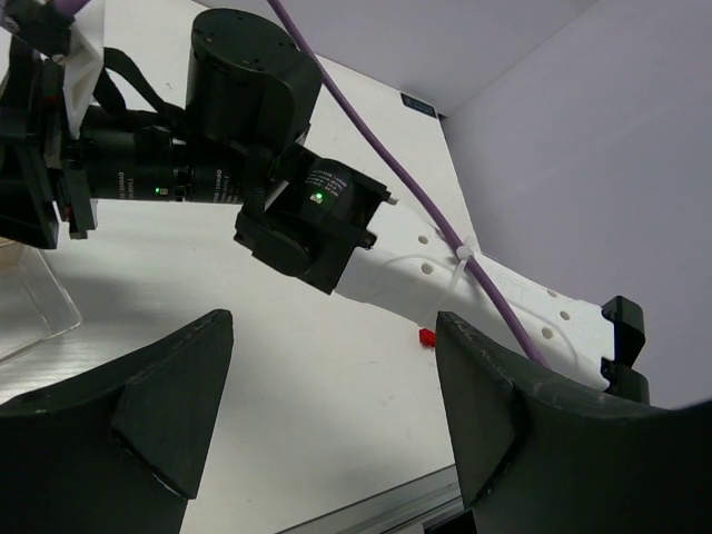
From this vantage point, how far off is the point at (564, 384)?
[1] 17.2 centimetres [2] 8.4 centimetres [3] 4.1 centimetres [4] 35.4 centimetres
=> 2
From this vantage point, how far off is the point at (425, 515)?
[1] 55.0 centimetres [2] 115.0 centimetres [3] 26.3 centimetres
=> 1
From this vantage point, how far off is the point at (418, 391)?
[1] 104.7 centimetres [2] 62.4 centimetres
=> 2
